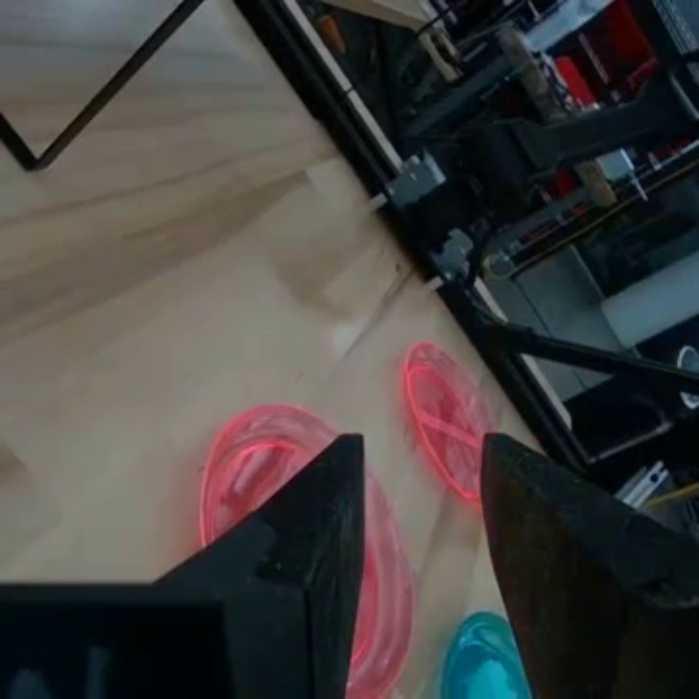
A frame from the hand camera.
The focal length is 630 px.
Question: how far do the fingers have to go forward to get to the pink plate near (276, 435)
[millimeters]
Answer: 227

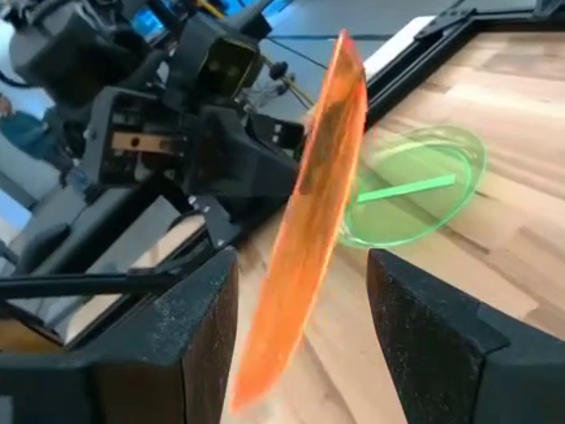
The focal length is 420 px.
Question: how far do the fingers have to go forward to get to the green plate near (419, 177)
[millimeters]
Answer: 288

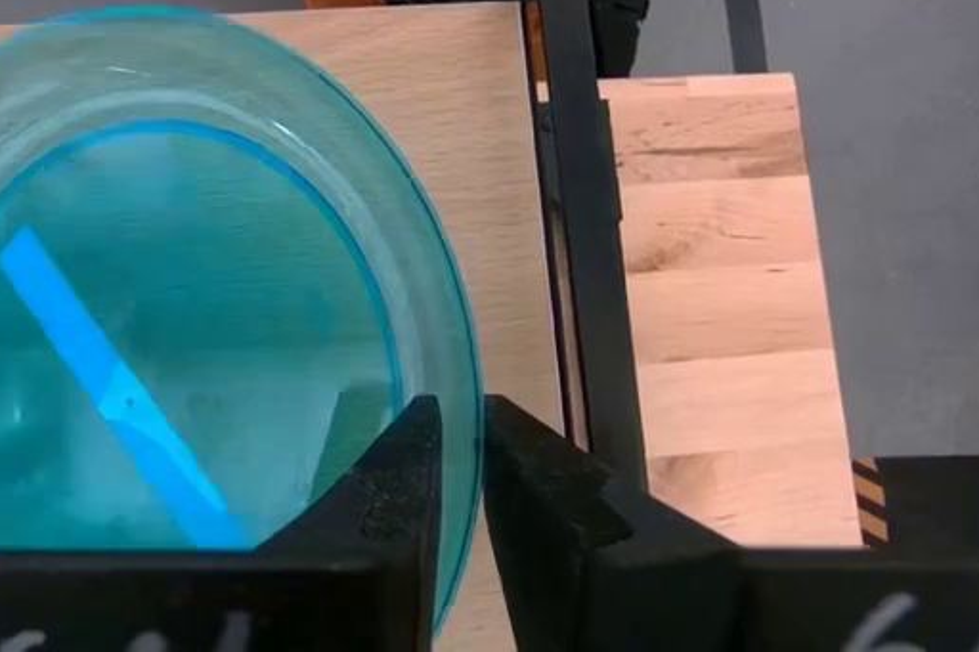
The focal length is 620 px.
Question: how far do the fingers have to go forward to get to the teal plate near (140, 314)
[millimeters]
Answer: 43

